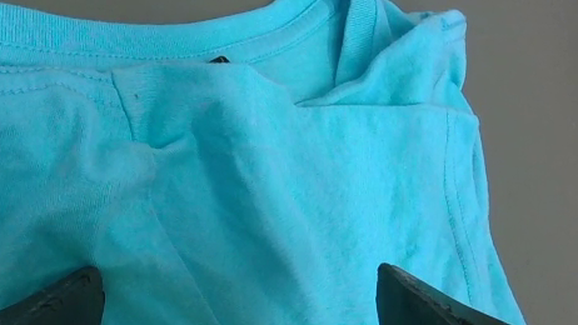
- Does the TCP fall short of the turquoise cloth located at [239, 195] after 60 millimetres along its heading? Answer yes or no.
- No.
